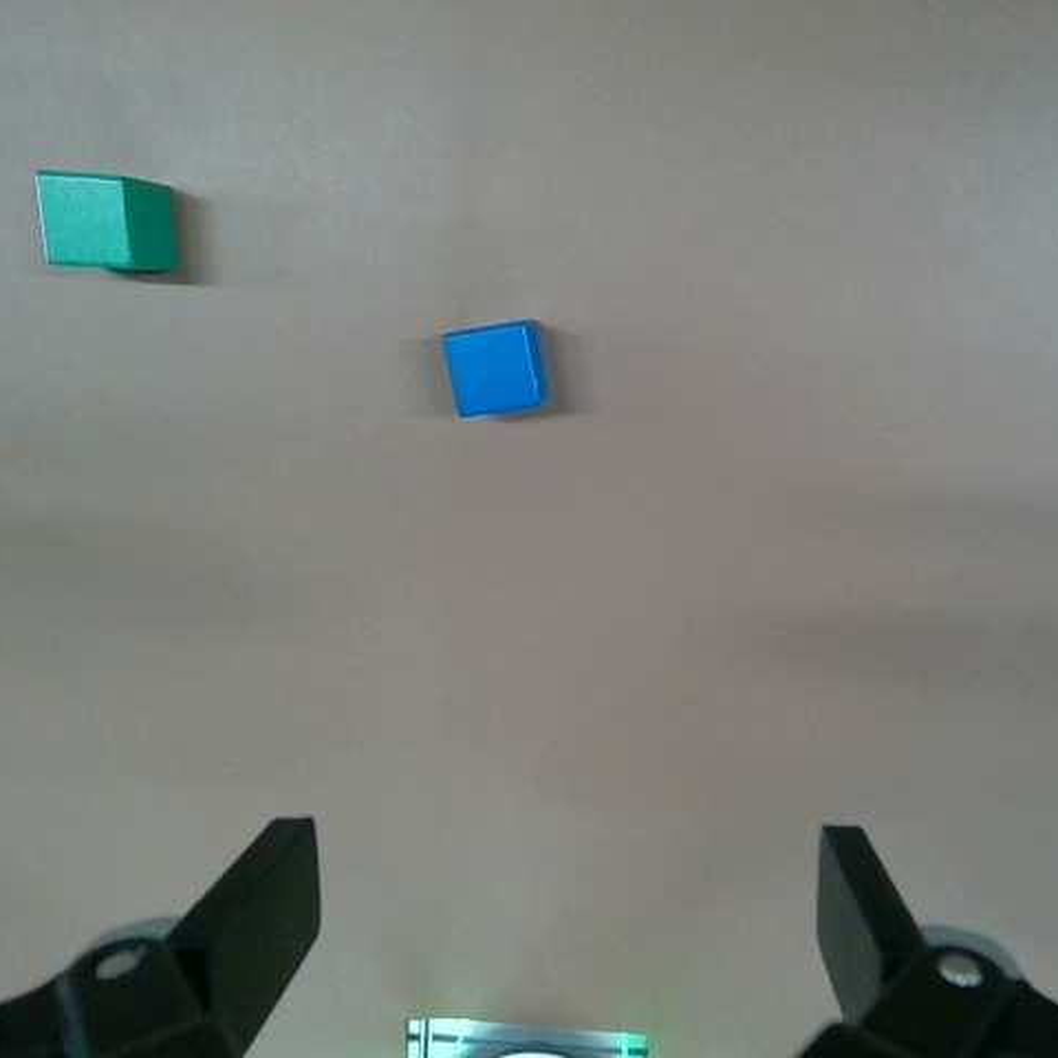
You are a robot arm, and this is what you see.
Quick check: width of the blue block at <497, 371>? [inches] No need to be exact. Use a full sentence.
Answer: Edge to edge, the blue block at <497, 371> spans 2 inches.
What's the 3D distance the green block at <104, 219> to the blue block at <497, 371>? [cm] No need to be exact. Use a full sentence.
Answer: A string stretched from the green block at <104, 219> to the blue block at <497, 371> would measure 23 centimetres.
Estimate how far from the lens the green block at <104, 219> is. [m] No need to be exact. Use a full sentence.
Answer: The green block at <104, 219> has a depth from the camera of 0.46 metres.
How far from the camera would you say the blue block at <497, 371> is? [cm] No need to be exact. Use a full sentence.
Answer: The distance from the camera to the blue block at <497, 371> is 49 centimetres.
